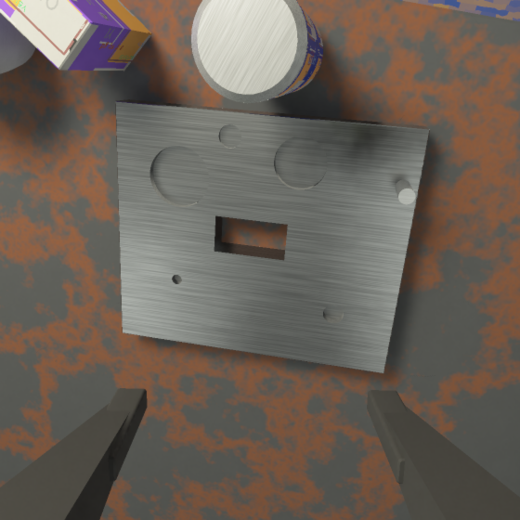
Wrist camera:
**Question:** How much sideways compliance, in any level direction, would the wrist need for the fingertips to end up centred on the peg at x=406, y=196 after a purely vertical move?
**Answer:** 0.068 m.

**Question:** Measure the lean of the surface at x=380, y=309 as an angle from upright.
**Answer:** 90°.

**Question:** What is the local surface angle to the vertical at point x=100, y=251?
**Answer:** 90°.

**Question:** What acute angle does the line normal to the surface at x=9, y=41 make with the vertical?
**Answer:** 84°.

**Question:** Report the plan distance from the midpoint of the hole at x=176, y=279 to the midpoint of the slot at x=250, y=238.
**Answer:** 0.069 m.

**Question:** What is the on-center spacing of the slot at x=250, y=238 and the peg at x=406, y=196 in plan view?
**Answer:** 0.113 m.

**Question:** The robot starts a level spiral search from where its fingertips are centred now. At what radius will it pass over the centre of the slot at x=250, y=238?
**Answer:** 0.045 m.

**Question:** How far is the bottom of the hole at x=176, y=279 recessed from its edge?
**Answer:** 0.006 m.

